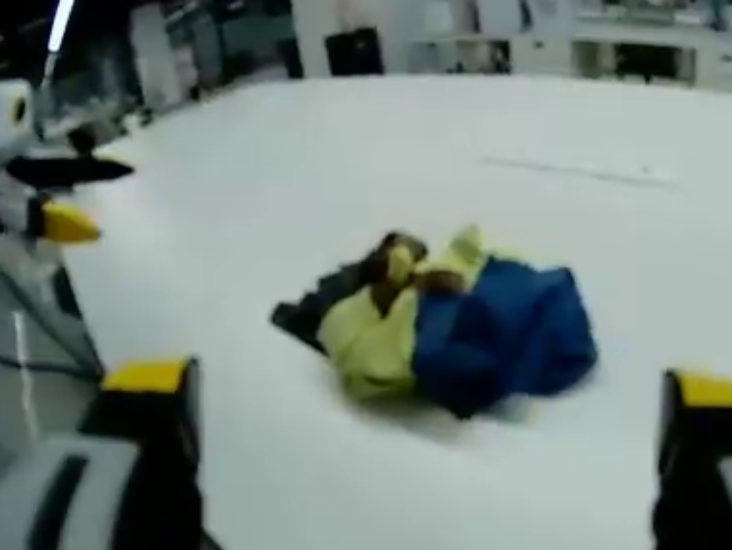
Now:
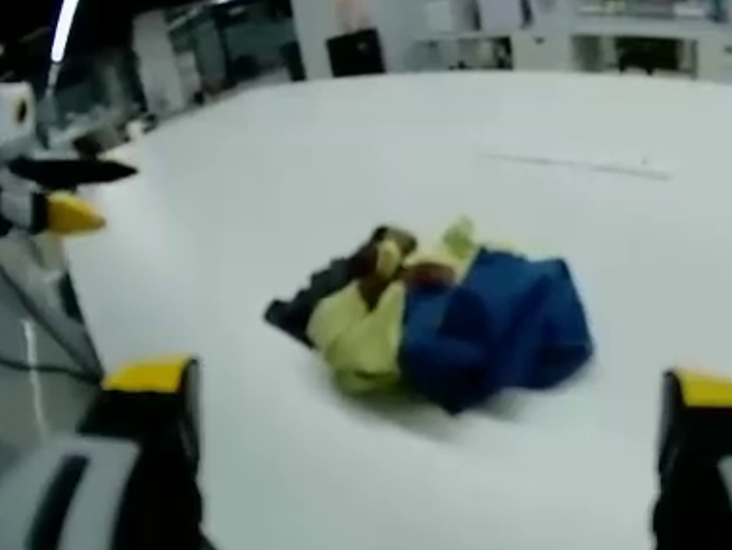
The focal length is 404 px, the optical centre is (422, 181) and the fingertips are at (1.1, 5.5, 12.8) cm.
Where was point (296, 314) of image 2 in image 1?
[303, 317]
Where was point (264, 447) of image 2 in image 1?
[272, 450]
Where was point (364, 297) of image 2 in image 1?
[376, 303]
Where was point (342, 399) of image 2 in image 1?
[351, 402]
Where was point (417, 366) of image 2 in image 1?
[429, 372]
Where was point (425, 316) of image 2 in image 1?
[437, 322]
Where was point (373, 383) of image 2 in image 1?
[384, 388]
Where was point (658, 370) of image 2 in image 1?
[659, 371]
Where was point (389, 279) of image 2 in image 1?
[400, 286]
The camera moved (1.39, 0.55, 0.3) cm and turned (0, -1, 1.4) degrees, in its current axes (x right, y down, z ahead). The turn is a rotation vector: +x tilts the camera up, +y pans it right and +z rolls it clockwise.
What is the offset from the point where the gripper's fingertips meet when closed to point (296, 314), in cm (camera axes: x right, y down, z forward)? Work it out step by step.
Match in image 1: (303, 317)
Lens distortion: small
Without the rotation = (303, 317) rotated by (0, 1, -1.4) degrees = (314, 319)
Disparity in x = 314 - 296 = 18 px
Pixels from centre = 314 - 422 = -108 px
Depth = (focal length * move right - pixels from centre * move ahead) / disparity = (404 * 1.39 - (-108) * 0.3) / 18 = (561.56 - (-32.4)) / 18 = 593.96 / 18 = 33.0 cm
Right of the camera ~ -11.0 cm
Down from the camera ~ 11.7 cm
From the fingertips = (right, down, depth) - fingertips = (-11.0, 11.7, 33.0) - (1.1, 5.5, 12.8) = (-12.1, 6.2, 20.2) cm
Between the fingers? no
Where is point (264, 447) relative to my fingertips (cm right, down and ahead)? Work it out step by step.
Match in image 1: (272, 450)
Lens distortion: too large to triangulate
Depth ~ 21.5 cm
Right of the camera ~ -10.7 cm
Down from the camera ~ 18.0 cm
From the fingertips = (right, down, depth) - fingertips = (-10.7, 18.0, 21.5) - (1.1, 5.5, 12.8) = (-11.8, 12.5, 8.7) cm
Between the fingers? no
